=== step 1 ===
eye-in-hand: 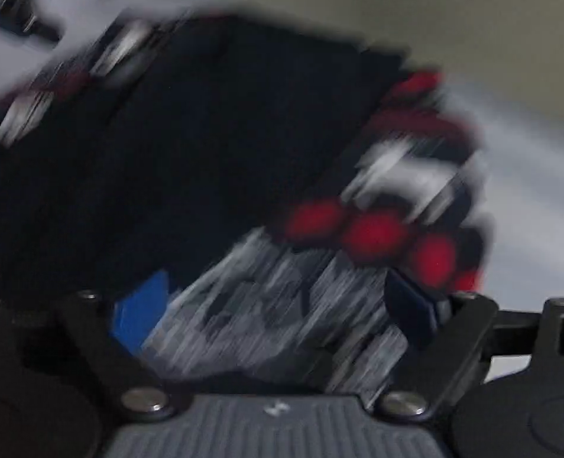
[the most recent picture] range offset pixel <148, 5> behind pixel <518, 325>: 50.2 cm
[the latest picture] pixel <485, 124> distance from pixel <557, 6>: 20.8 cm
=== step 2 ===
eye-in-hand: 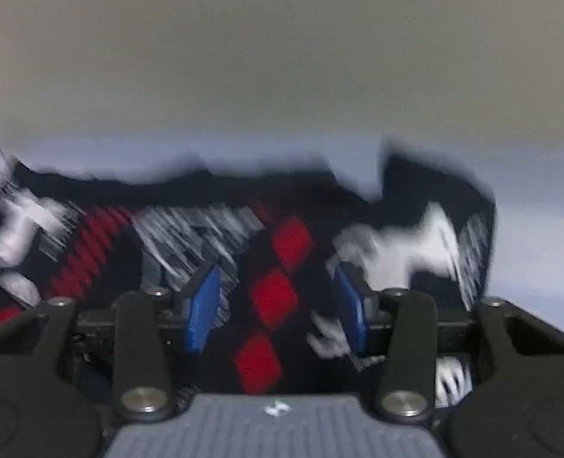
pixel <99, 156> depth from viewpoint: 44.6 cm
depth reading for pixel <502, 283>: 19.3 cm
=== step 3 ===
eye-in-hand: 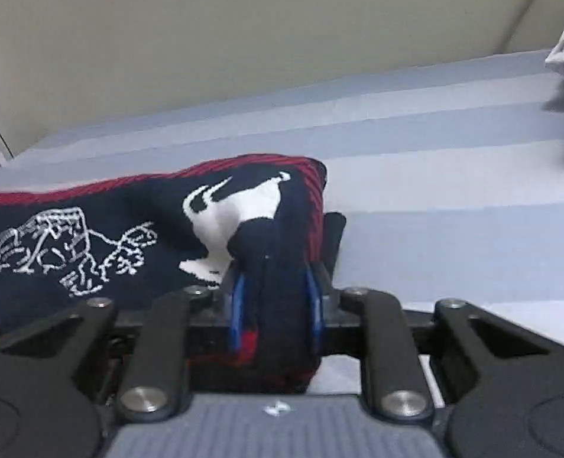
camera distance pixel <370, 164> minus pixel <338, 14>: -11.4 cm
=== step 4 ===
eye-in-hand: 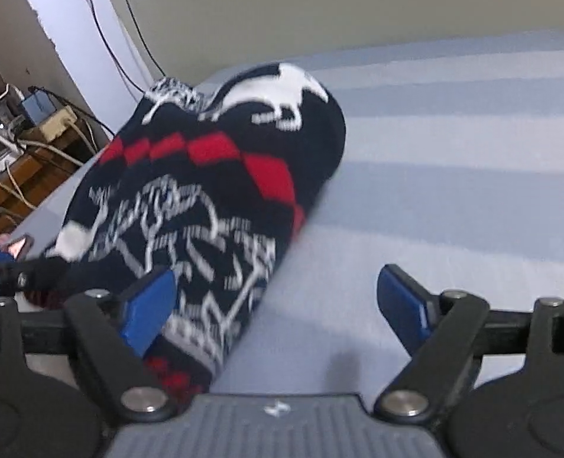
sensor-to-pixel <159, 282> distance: 12.6 cm
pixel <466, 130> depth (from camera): 25.6 cm
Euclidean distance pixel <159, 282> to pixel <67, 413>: 7.4 cm
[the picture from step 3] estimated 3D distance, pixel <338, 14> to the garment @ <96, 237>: 30.2 cm
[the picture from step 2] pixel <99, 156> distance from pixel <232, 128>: 16.0 cm
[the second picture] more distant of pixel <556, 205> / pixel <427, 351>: Pixel <556, 205>
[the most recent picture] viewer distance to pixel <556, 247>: 16.8 cm
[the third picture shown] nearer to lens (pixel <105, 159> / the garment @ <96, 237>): The garment @ <96, 237>
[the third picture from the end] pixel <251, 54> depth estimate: 33.6 cm
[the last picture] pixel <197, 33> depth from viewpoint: 55.6 cm
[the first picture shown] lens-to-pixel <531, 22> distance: 43.7 cm
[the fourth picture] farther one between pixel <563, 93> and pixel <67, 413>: Pixel <563, 93>
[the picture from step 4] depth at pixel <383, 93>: 33.9 cm
